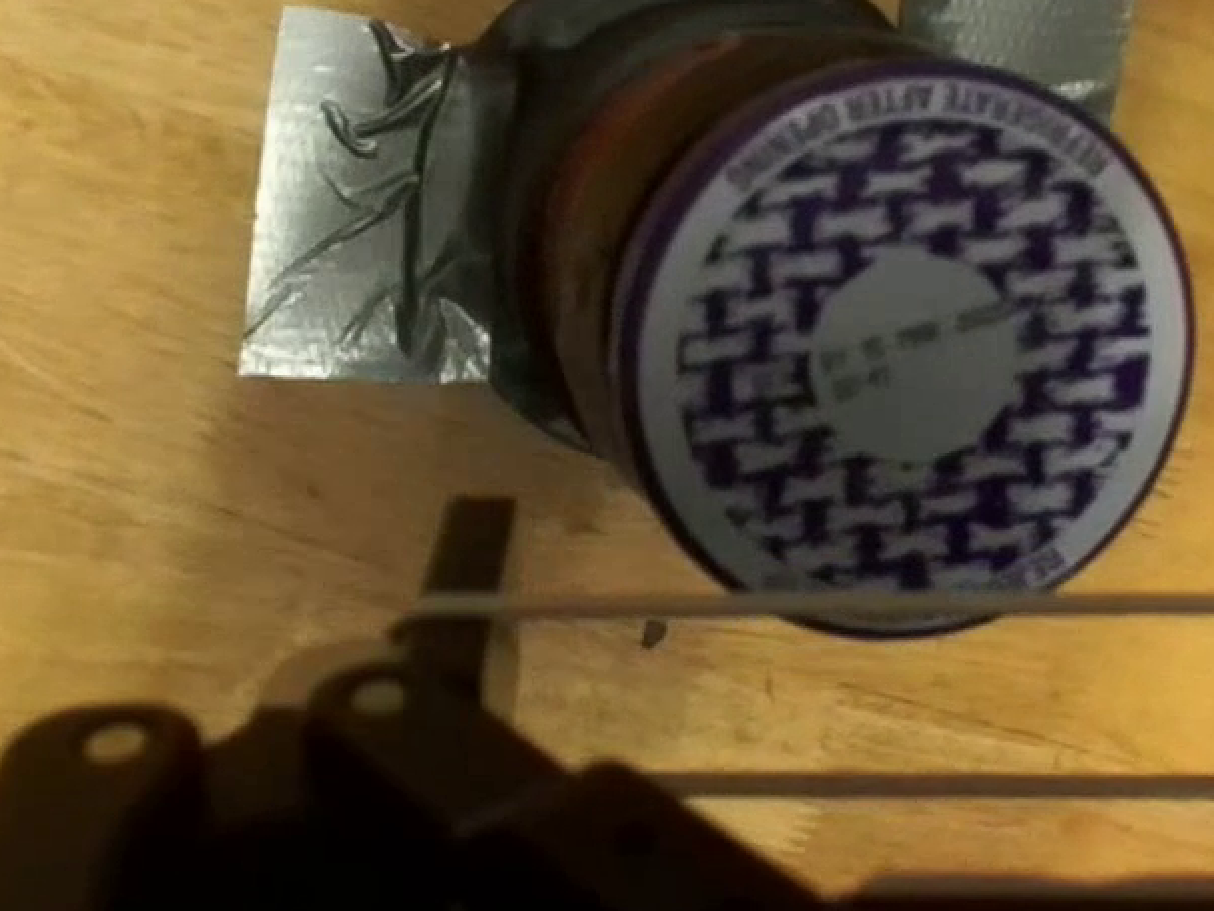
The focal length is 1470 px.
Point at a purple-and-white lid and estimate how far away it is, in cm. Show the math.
Location: (899, 318)
Endpoints: (615, 326), (1190, 326)
Size in pixels = 1190 - 615 = 575 px
True size ≈ 6.4 cm
Distance from the camera = focal length * true size / size in pixels = 1470 * 6.4 / 575 = 16.4 cm
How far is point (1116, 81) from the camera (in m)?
0.296
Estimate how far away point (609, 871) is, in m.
0.087
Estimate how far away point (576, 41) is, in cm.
27.0
